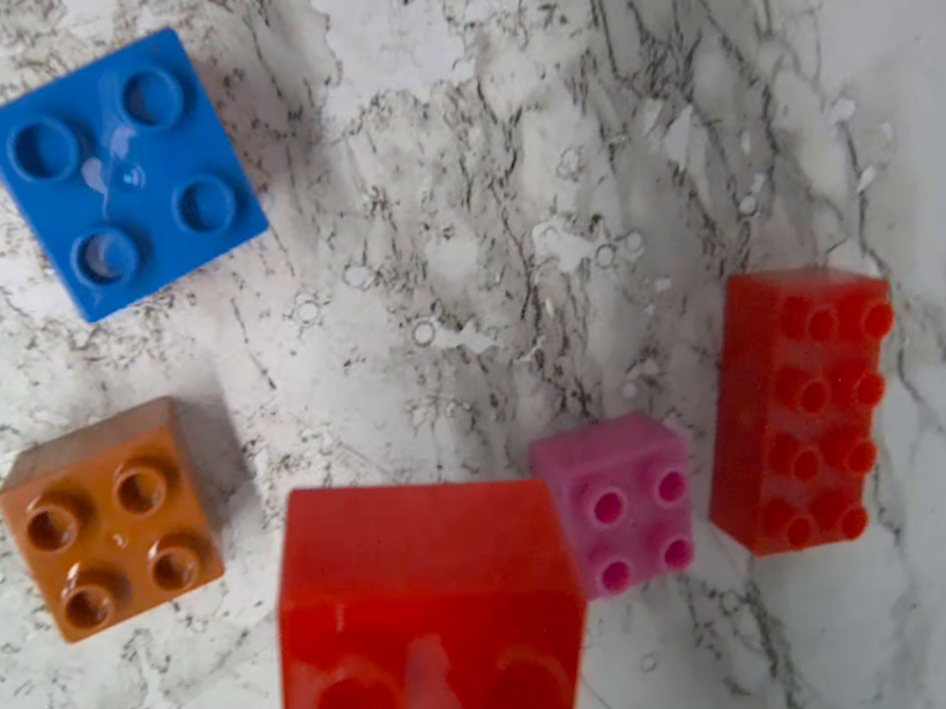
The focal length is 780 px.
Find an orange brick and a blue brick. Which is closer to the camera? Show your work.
Orange brick: at (104, 515), depth ~ 14.3 cm
Blue brick: at (112, 154), depth ~ 11.3 cm
Compare the depths: 11.3 < 14.3
Closer to the camera: blue brick
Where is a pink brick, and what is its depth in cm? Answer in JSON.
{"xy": [612, 467], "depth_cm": 17.3}
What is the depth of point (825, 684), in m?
0.237
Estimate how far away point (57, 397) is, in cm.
15.5
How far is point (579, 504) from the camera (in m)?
0.173
